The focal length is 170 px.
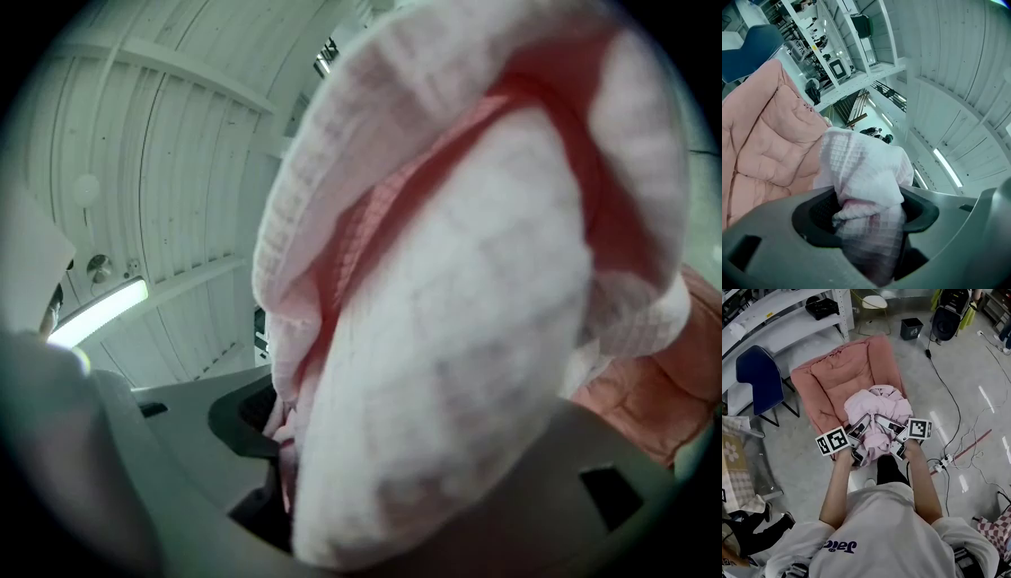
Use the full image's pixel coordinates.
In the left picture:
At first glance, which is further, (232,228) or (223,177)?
(232,228)

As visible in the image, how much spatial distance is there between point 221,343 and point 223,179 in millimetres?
2589

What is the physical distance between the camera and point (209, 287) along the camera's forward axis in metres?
1.853

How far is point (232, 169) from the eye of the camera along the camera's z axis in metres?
1.446

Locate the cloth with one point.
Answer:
(463, 306)

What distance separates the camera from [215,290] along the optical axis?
1.977m

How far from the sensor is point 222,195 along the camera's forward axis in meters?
1.485

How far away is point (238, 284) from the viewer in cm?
235.0

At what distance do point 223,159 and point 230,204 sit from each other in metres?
0.536

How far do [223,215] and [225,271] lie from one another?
2.295ft

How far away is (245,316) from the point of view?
2.687 m

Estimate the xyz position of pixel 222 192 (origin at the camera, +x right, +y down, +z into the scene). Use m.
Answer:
(-1.505, -1.012, 1.466)

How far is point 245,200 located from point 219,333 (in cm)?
214.7

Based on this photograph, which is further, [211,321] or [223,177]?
[211,321]

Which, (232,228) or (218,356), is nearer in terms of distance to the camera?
(232,228)

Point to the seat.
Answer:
[668, 388]

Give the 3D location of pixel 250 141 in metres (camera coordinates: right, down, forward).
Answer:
(-1.223, -1.640, 1.435)

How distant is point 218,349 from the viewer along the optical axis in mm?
2387

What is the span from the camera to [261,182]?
1.783 metres
